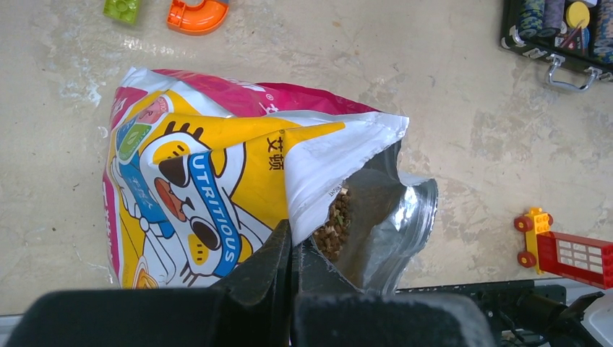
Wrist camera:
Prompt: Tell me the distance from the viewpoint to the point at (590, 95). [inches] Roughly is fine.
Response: 24

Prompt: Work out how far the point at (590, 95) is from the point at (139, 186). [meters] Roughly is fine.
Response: 0.80

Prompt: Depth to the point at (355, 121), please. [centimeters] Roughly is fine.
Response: 17

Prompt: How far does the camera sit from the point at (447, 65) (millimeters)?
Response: 508

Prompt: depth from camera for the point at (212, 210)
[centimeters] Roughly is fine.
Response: 16

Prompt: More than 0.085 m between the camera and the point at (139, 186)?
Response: Yep.

